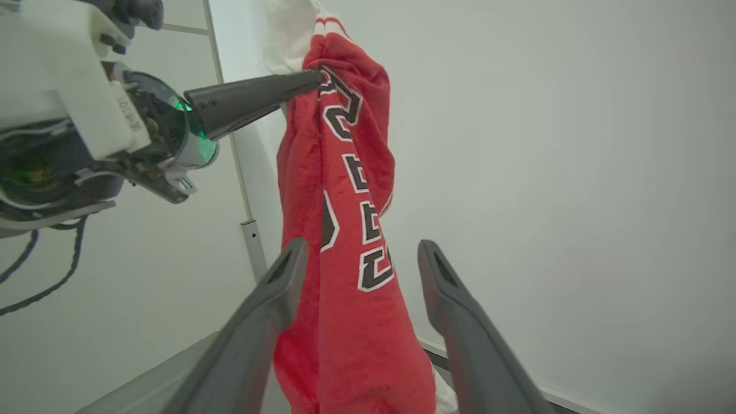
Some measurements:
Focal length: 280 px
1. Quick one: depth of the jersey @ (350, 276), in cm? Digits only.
16.3
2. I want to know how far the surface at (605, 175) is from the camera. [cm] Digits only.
41.8
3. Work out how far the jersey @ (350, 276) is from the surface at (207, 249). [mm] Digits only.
769
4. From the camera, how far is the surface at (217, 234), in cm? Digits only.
81.1
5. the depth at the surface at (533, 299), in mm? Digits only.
548
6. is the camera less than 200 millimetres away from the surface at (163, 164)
Yes
